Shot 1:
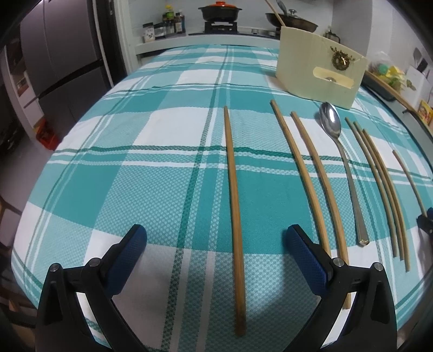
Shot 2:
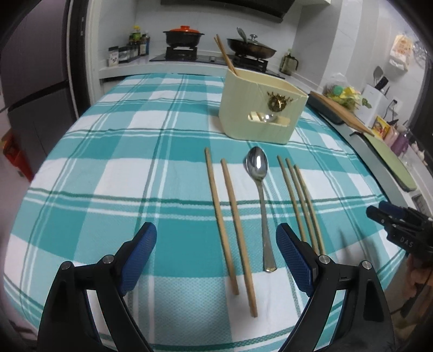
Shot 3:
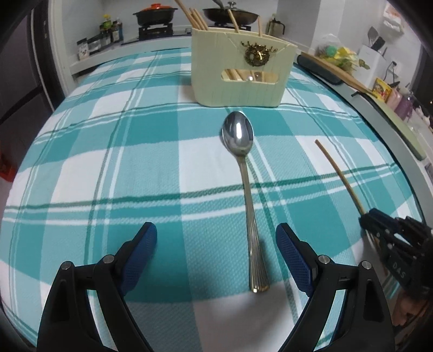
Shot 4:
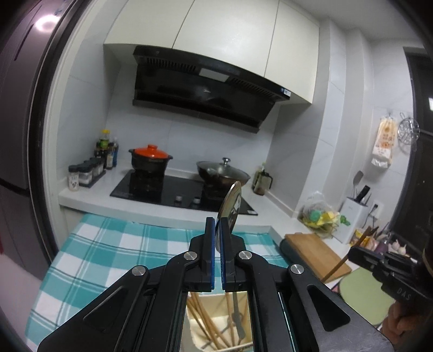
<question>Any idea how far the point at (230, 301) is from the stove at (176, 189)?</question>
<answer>about 69.6 centimetres</answer>
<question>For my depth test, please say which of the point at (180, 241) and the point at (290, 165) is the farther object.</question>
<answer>the point at (290, 165)</answer>
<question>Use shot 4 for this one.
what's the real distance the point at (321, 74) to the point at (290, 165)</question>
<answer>about 66.8 centimetres</answer>
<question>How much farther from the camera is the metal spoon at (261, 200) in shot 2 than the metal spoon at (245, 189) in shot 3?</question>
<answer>6.6 centimetres</answer>
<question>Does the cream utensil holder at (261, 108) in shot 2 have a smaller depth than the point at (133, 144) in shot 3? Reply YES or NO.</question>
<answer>NO</answer>
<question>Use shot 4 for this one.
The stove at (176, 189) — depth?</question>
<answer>about 90.8 centimetres</answer>
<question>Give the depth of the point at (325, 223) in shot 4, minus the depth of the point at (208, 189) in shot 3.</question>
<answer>58.9 centimetres</answer>
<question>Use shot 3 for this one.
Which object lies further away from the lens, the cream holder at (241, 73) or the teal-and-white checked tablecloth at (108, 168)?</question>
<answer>the cream holder</answer>
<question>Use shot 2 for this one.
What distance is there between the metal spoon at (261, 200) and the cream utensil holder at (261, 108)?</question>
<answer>about 16.9 centimetres</answer>
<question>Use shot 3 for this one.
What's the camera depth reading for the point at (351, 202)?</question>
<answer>about 16.3 centimetres</answer>
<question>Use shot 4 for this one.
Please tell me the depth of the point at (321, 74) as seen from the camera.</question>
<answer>about 75.9 centimetres</answer>
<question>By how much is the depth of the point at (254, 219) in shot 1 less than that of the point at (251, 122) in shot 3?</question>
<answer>11.7 centimetres</answer>
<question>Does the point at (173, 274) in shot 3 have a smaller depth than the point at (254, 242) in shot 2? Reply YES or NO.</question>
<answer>YES</answer>
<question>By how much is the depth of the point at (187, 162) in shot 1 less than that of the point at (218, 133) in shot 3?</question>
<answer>6.0 centimetres</answer>
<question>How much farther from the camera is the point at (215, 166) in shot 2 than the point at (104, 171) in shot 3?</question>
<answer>10.2 centimetres</answer>
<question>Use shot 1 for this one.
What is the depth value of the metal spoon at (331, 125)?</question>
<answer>about 17.2 centimetres</answer>
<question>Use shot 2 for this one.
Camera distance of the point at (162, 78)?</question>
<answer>about 57.3 centimetres</answer>
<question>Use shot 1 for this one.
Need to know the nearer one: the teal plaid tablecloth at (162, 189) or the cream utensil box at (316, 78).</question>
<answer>the teal plaid tablecloth</answer>
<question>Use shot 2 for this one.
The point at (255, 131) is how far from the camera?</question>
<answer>about 31.8 centimetres</answer>
